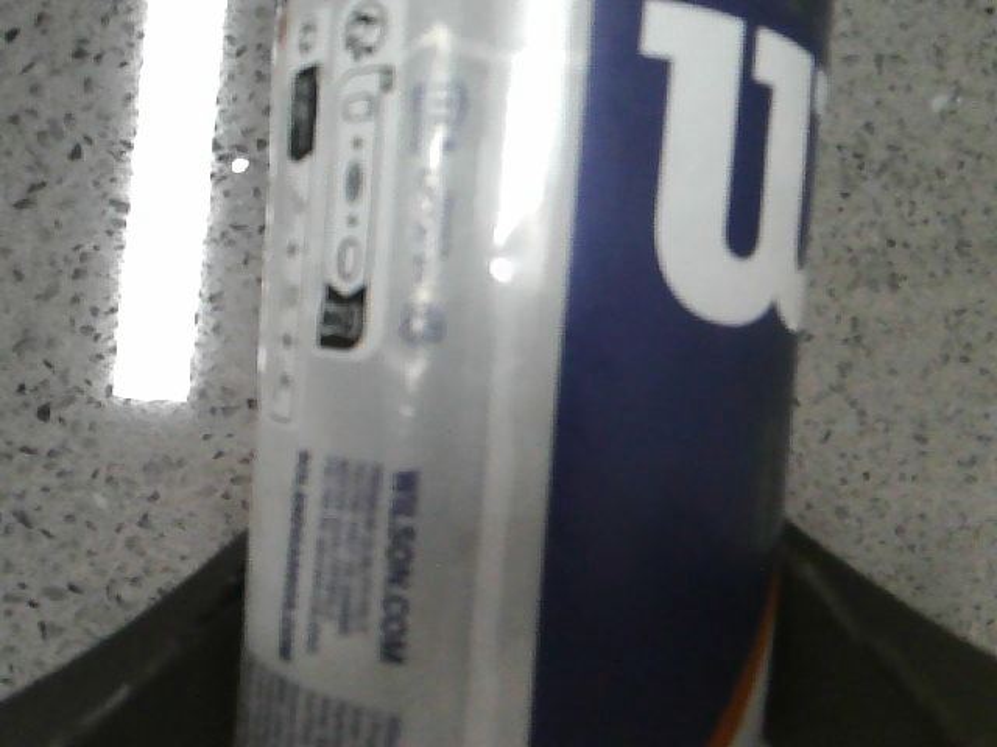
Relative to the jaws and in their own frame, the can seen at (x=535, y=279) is 0.1 centimeters right, 5.2 centimeters up and 2.9 centimeters back.
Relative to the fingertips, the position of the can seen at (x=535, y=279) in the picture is higher.
